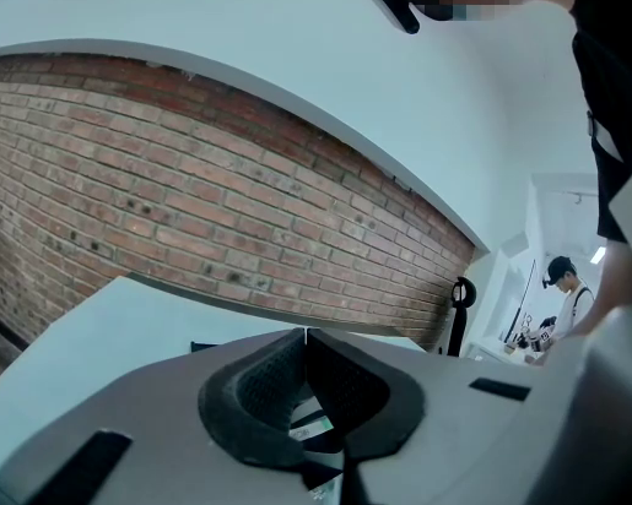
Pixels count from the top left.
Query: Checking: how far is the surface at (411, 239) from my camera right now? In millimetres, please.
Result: 865 millimetres.
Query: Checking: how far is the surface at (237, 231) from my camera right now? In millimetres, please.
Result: 555 millimetres.
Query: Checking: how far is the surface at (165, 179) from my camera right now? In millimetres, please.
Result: 431 millimetres.
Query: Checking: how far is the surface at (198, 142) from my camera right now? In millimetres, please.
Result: 442 millimetres.
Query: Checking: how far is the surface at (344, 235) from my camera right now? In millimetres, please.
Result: 709 millimetres.
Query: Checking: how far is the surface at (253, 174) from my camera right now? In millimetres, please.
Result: 533 millimetres.
